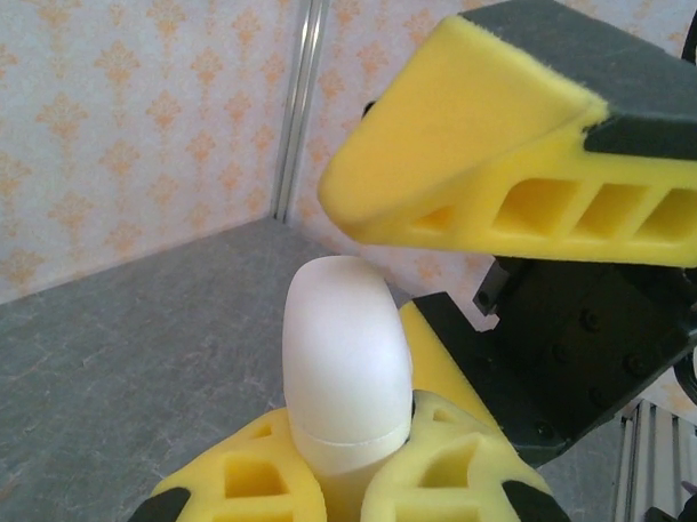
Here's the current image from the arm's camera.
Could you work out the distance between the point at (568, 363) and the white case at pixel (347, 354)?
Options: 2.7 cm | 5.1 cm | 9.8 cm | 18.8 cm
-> 9.8 cm
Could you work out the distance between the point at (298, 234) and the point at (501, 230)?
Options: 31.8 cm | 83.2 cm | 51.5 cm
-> 83.2 cm
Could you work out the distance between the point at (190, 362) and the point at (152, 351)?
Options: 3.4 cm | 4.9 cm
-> 4.9 cm
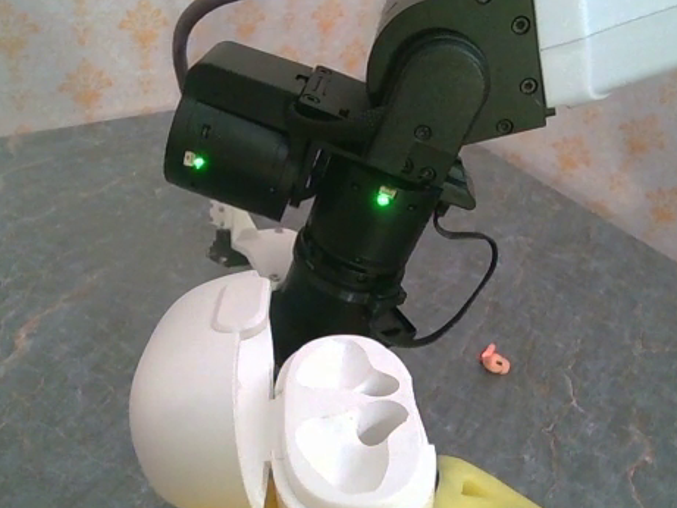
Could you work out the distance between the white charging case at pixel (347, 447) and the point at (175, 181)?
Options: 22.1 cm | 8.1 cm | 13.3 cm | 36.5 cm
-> 22.1 cm
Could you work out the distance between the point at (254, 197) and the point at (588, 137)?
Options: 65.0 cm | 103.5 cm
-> 65.0 cm
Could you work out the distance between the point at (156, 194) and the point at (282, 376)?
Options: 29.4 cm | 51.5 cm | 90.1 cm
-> 51.5 cm
